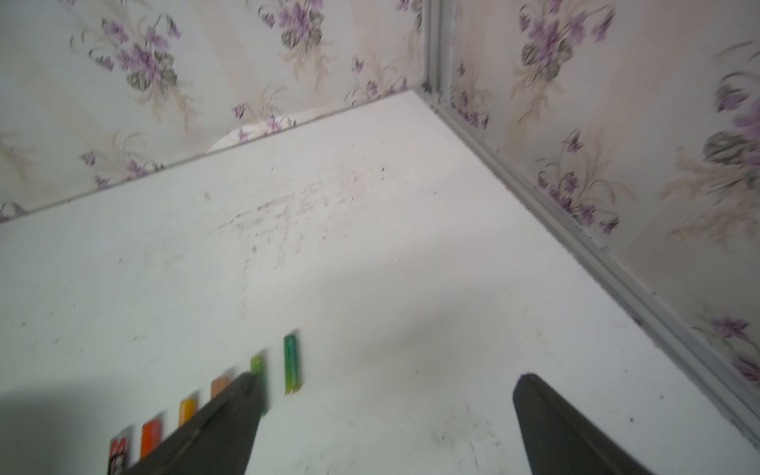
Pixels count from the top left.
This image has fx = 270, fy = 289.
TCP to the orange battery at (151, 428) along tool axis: 2.3 inches
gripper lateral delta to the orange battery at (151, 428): left: 6.9 inches
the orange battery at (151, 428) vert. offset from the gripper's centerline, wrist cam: down: 4.9 inches
